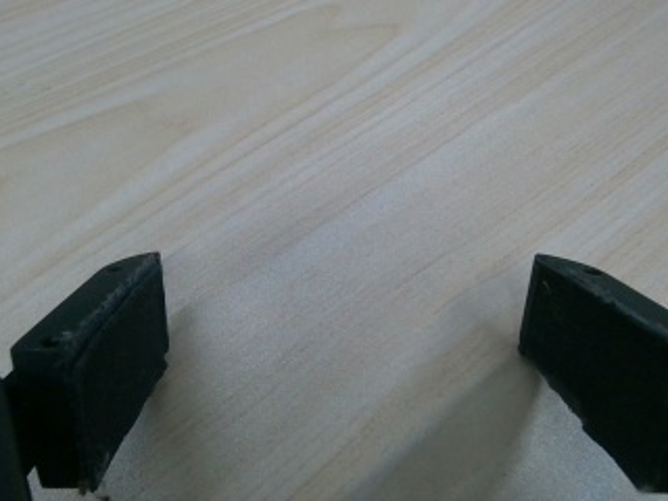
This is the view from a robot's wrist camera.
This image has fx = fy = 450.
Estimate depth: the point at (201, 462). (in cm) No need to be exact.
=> 9
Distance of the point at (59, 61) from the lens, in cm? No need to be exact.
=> 15
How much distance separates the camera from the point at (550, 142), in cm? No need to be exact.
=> 14
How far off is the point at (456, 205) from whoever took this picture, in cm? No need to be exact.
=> 13
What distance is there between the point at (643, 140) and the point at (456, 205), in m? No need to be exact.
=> 0.06
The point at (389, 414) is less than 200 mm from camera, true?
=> yes
